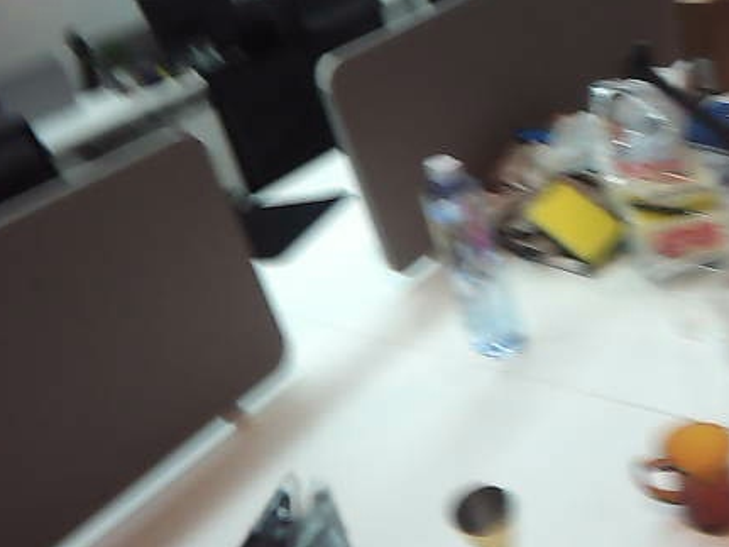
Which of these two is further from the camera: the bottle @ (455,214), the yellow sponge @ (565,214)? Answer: The yellow sponge.
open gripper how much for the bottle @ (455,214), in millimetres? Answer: 59 millimetres.
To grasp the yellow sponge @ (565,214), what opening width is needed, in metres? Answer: 0.07 metres.
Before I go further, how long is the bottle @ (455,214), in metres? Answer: 0.24 metres.
